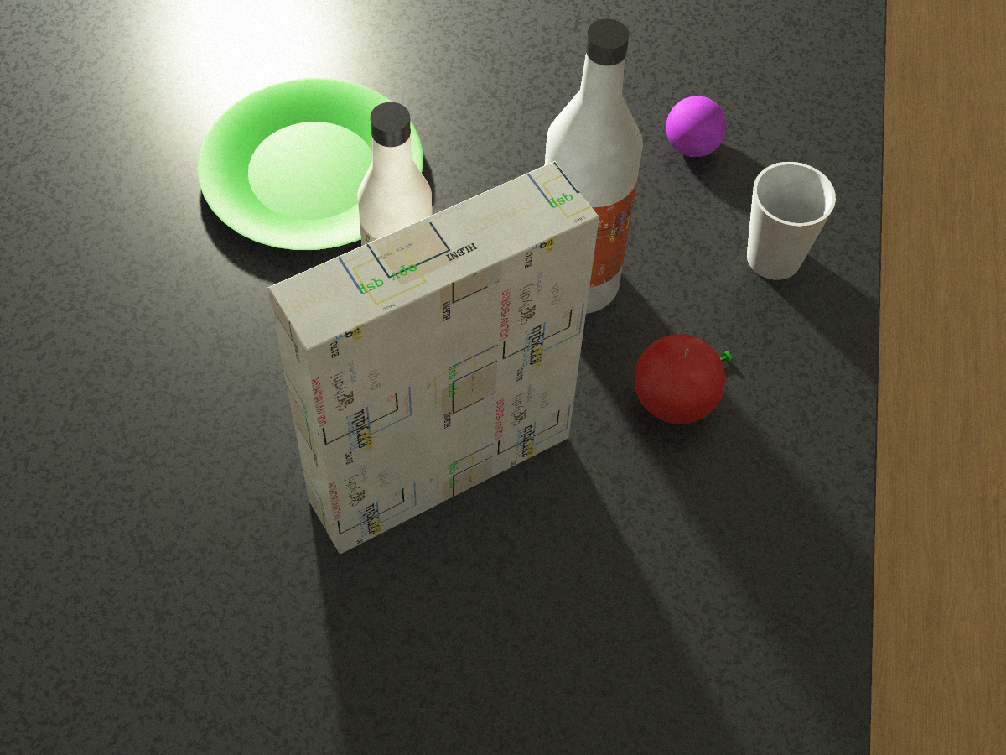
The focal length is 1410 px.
[request] Depth to the ball seen at <696, 126>, please.
[reply] 1.31 m.
[request] Work out how far the box seen at <437, 352> is from the camera's viewpoint.
[reply] 0.96 m.
[request] For this image, determine the depth of the cup seen at <790, 203>.
[reply] 1.26 m.
[request] Estimate depth: the point at <728, 657>.
[reply] 1.09 m.
[request] What depth does the camera see the plate seen at <293, 162> at?
[reply] 1.33 m.
[request] How far apart, point to point, are the ball seen at <696, 126> and the box seen at <437, 352>?
[reply] 0.47 m.
[request] Looking at this photo, what's the depth of the point at <757, 215>?
[reply] 1.22 m.
